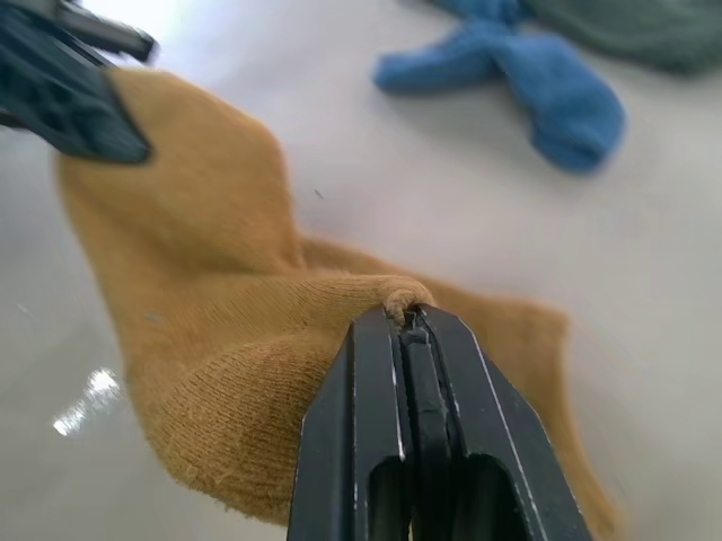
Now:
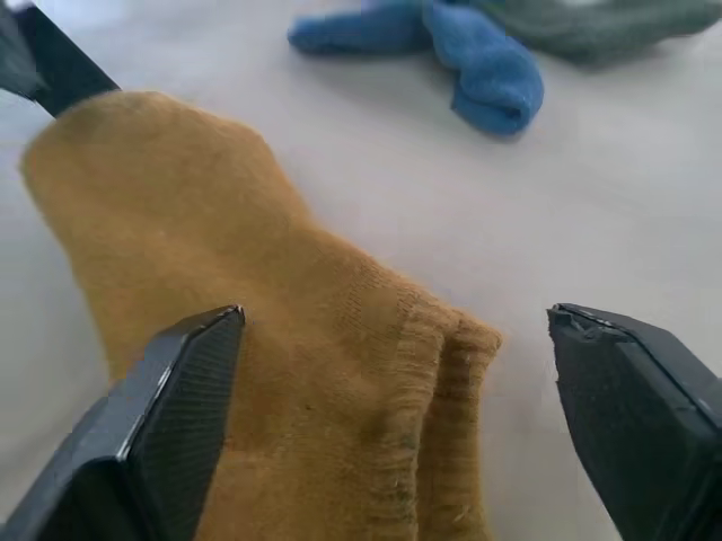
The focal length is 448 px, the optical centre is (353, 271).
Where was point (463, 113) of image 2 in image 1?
[541, 149]
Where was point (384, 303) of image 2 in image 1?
hidden
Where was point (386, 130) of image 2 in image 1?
[462, 172]
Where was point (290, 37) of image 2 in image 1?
[372, 77]
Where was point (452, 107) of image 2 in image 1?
[531, 143]
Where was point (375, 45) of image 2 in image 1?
[453, 81]
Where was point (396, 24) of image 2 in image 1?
[473, 61]
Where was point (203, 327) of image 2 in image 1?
on the gripper
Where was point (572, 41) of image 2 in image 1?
[666, 52]
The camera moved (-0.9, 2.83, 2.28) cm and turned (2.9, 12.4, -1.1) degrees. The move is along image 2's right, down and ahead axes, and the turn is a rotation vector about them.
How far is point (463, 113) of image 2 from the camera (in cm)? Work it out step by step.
Same point in image 1: (541, 149)
Lens distortion: small
Without the rotation = (541, 149) rotated by (-2.9, -12.4, 1.1) degrees = (435, 182)
Disparity in y = 182 - 113 = 69 px
Pixels from centre = 182 - 271 = -89 px
Depth = (focal length * move down - pixels from centre * move ahead) / disparity = (448 * 2.83 - (-89) * 2.28) / 69 = (1267.84 - (-202.92)) / 69 = 1470.76 / 69 = 21.3 cm
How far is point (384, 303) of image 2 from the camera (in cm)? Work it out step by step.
Same point in image 1: hidden, so can't triangulate
Depth by eye ≈ 10.9 cm
